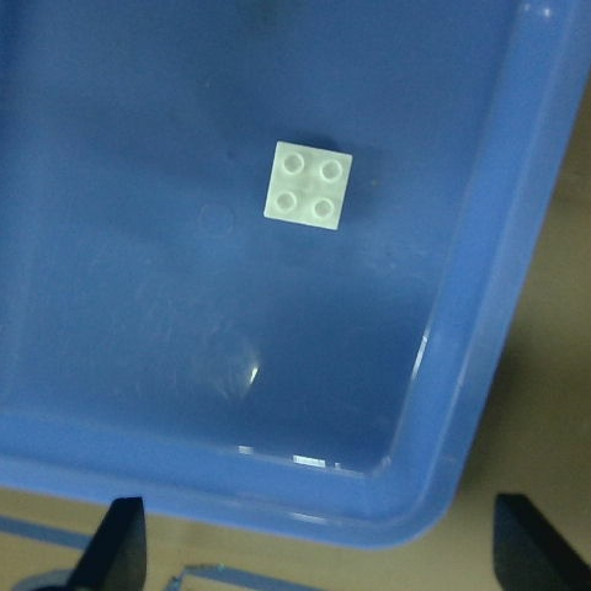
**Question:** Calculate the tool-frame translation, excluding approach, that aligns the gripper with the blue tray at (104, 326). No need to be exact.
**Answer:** 10 cm left; 3 cm up

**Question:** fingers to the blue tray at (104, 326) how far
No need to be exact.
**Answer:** 16 cm

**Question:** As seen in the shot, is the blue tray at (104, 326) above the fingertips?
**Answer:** yes

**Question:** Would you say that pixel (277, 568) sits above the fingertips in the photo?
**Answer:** no

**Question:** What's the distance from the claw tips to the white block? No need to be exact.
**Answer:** 14 cm

